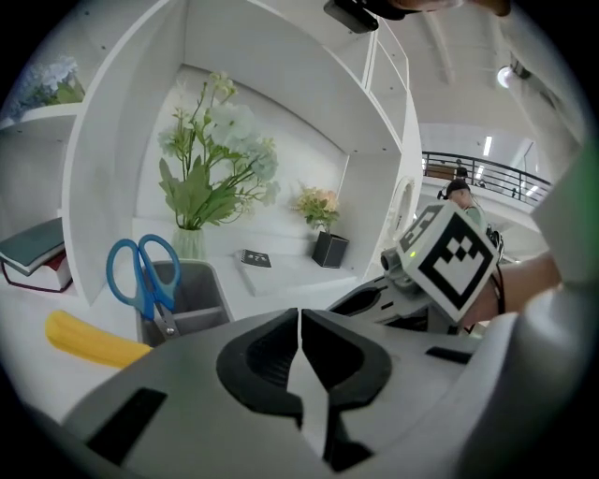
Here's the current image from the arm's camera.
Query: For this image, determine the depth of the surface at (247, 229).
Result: 42.9 centimeters
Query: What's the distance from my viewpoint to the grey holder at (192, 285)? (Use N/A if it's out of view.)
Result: 15.6 centimeters
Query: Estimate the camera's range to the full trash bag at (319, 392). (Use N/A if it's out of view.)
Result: N/A
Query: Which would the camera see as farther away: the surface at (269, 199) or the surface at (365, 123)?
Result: the surface at (365, 123)
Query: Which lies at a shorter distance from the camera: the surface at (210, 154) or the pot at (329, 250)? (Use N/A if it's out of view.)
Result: the surface at (210, 154)
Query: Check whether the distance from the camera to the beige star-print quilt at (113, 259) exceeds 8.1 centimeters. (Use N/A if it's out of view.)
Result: N/A
